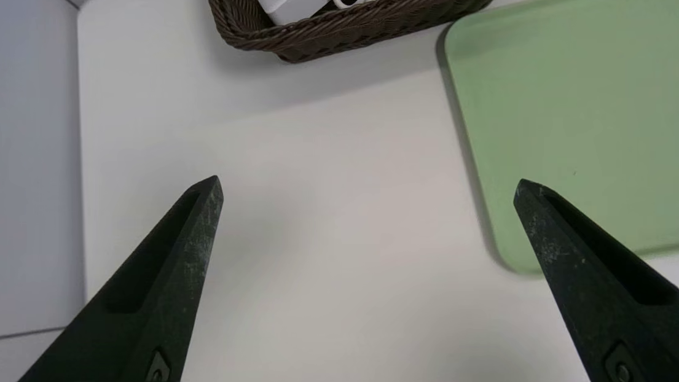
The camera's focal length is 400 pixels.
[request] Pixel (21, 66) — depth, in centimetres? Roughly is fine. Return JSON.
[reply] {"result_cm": 42}
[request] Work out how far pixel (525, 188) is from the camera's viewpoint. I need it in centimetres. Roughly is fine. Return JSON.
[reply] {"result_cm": 12}
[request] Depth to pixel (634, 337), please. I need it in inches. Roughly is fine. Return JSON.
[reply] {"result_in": 3}
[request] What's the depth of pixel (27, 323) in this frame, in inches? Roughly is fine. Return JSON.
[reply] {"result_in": 14}
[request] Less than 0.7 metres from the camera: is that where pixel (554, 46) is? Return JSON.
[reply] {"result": true}
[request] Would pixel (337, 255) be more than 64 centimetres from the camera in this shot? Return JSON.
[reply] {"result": false}
